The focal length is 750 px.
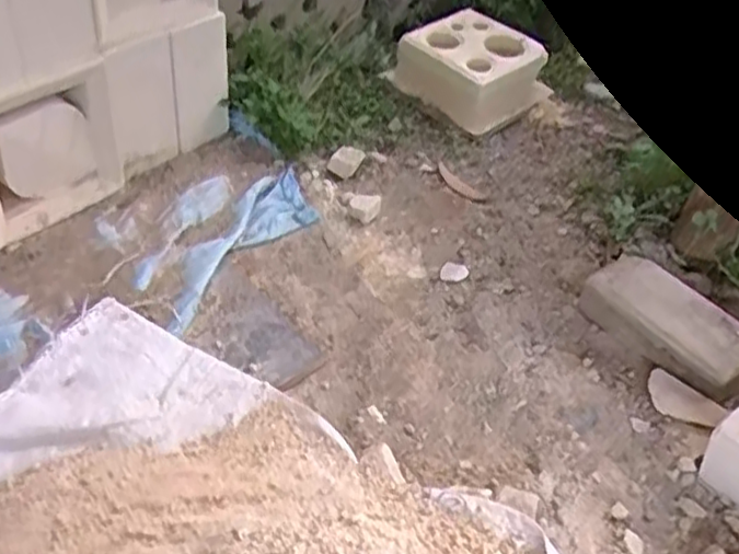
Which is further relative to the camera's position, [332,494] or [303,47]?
[303,47]

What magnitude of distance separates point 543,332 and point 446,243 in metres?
0.21

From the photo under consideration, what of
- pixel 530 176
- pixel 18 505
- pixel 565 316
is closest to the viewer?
pixel 18 505

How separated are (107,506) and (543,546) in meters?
0.40

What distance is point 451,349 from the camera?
3.000 feet

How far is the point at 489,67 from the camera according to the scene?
1301 mm

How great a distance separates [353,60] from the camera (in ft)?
4.63

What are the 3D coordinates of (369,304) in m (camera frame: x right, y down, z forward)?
(0.000, 0.036, 0.968)

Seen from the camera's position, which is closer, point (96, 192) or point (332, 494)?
point (332, 494)

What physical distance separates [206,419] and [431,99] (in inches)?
30.94

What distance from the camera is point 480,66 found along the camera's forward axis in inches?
51.45

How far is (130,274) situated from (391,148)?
0.51 metres

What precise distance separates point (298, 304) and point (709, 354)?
1.618 ft

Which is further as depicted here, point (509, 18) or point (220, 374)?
point (509, 18)

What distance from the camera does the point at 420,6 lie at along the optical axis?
1.54 m

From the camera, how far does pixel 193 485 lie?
0.70 m

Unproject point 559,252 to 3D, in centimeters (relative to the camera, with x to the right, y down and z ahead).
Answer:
(27.3, -3.5, 107.2)

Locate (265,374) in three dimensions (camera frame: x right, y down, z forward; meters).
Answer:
(-0.117, 0.111, 0.845)

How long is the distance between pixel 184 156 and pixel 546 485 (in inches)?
28.86

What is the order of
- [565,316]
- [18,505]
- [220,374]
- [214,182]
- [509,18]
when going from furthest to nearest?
[509,18] > [214,182] > [565,316] > [220,374] > [18,505]

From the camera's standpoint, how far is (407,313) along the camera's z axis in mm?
961

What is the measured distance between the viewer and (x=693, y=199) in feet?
3.45

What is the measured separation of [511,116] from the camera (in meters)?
1.35
